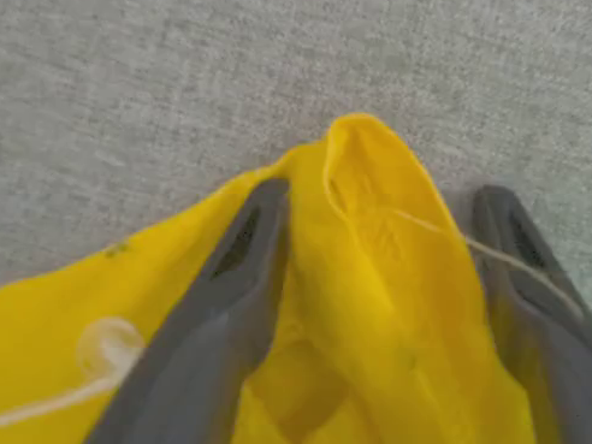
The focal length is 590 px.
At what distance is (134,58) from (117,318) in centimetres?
4.2

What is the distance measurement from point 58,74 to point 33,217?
0.02 meters

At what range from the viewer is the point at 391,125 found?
9.5 centimetres

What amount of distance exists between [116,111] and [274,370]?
49 mm

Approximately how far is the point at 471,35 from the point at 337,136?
0.093 ft

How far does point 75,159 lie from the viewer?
0.326ft

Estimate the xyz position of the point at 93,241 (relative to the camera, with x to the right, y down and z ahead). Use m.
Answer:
(-0.032, 0.003, 0.099)

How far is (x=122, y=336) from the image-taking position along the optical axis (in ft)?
0.33

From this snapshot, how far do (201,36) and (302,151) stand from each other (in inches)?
1.01

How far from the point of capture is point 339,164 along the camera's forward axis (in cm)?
9.6

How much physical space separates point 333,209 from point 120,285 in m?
0.04

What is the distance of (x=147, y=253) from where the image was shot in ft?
0.32

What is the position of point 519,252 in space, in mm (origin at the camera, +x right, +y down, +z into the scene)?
(33, 5, 87)

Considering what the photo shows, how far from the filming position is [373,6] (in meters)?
0.10

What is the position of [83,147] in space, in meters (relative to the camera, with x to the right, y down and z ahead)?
(-0.034, -0.012, 0.099)

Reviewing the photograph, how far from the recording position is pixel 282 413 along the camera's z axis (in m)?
0.10

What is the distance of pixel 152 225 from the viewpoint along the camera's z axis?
9.8 centimetres

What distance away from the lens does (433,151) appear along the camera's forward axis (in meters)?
0.10
